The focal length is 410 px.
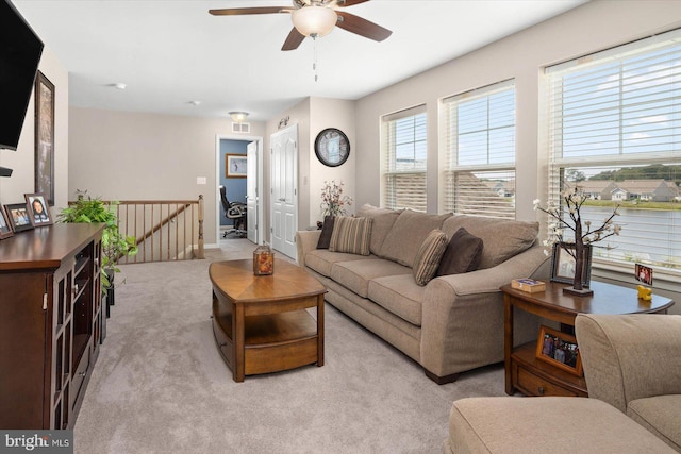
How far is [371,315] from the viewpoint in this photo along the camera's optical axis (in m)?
3.02

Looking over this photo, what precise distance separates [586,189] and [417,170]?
204cm

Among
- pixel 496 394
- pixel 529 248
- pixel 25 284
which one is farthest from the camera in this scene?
pixel 529 248

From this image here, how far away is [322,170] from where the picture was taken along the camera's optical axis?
5781 millimetres

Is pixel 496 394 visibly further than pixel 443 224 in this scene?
No

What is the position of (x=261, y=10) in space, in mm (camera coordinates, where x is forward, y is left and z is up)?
(2383, 460, 1258)

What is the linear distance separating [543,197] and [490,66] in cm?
130

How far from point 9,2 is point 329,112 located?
427 centimetres

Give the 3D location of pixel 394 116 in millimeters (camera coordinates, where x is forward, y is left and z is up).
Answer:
(5098, -666, 1372)

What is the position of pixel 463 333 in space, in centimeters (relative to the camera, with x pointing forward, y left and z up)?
(231, -69, -60)

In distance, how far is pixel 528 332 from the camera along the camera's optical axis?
8.43ft

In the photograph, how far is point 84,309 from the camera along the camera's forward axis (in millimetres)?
2418

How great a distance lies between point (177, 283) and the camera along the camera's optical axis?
482 centimetres

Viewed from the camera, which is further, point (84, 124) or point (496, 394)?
point (84, 124)

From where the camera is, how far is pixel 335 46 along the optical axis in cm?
375

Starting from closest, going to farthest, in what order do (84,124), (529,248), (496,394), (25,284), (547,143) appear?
1. (25,284)
2. (496,394)
3. (529,248)
4. (547,143)
5. (84,124)

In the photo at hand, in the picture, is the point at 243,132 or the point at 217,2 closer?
the point at 217,2

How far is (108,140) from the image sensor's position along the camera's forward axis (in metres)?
6.85

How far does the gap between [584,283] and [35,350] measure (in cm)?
244

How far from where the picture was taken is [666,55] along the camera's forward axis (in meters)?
2.49

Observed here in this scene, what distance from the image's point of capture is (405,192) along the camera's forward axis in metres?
5.00

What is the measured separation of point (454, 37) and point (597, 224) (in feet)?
6.24

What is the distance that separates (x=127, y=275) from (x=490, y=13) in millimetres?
4896
